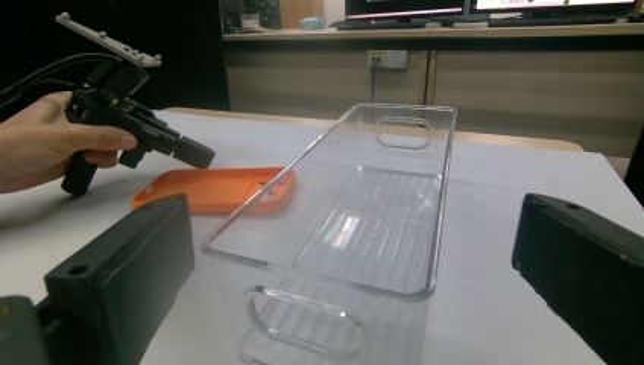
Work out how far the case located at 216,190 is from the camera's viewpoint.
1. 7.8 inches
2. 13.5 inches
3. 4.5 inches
2.
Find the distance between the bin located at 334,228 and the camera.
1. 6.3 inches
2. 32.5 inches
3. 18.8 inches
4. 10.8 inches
4.
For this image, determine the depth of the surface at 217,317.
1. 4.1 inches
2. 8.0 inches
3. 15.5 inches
2.
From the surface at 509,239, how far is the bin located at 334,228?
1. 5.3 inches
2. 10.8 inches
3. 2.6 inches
1.
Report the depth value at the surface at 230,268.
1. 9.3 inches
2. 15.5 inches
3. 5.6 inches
3.
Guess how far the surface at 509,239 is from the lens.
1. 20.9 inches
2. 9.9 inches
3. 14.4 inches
2.
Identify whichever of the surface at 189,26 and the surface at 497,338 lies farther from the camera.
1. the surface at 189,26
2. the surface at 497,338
1.
